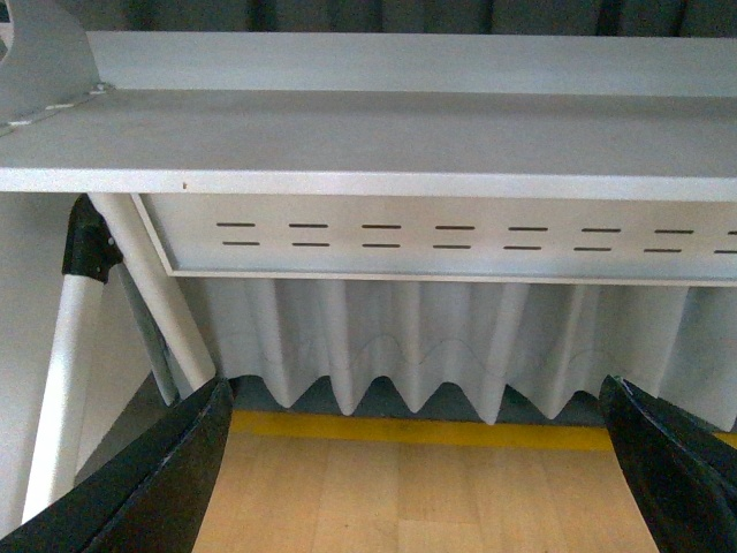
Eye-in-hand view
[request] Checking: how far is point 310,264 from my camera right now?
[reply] Estimated at 61.0 centimetres.
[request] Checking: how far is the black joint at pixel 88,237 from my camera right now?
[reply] Estimated at 47.9 centimetres.
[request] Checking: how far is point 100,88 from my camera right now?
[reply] Estimated at 52.6 centimetres.
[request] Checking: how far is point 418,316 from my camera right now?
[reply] Estimated at 72.5 centimetres.
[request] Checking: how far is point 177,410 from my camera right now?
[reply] Estimated at 8.4 centimetres.
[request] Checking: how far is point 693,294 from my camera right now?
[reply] Estimated at 69.6 centimetres.
